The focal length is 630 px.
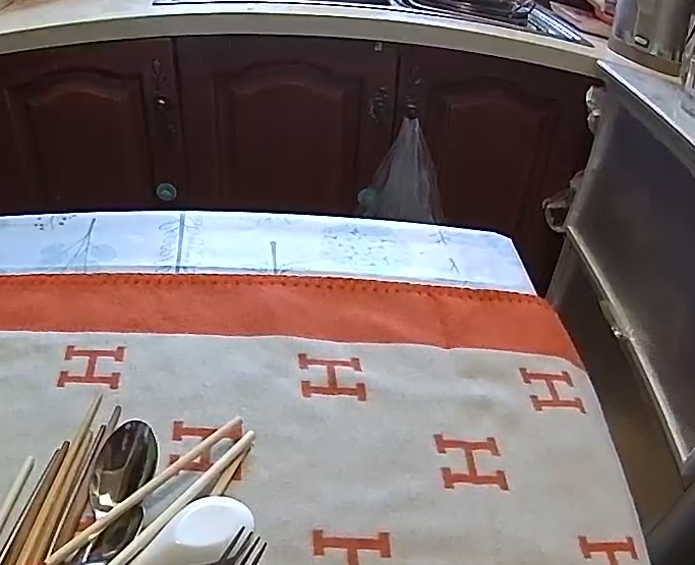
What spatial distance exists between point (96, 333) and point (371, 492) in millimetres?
241

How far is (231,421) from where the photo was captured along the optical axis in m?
0.393

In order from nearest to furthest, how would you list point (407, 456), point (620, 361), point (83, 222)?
point (407, 456), point (83, 222), point (620, 361)

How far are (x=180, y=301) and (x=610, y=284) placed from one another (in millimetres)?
750

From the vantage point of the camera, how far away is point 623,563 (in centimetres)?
34.8

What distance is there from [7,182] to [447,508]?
1026 millimetres

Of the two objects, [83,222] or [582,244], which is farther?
[582,244]

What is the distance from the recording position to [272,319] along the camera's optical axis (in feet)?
1.584

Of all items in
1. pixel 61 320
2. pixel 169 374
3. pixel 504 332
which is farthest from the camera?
pixel 504 332

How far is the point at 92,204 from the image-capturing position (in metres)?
1.098

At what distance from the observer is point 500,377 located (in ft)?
1.528

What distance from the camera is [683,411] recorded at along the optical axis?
742mm

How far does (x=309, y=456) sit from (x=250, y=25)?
780mm

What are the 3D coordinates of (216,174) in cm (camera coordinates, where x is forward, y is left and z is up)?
(109.9, 22.5, 19.7)

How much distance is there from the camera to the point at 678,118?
31.71 inches

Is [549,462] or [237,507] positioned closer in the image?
[237,507]

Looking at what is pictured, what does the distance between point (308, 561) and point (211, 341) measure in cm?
19.0

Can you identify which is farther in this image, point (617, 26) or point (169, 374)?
point (617, 26)

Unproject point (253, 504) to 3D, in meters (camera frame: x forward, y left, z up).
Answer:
(0.348, 0.053, -0.130)

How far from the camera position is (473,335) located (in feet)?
1.643

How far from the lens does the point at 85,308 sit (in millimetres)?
470

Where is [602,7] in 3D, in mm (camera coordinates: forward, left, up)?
(1169, -567, 601)

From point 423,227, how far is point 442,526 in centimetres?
34.3
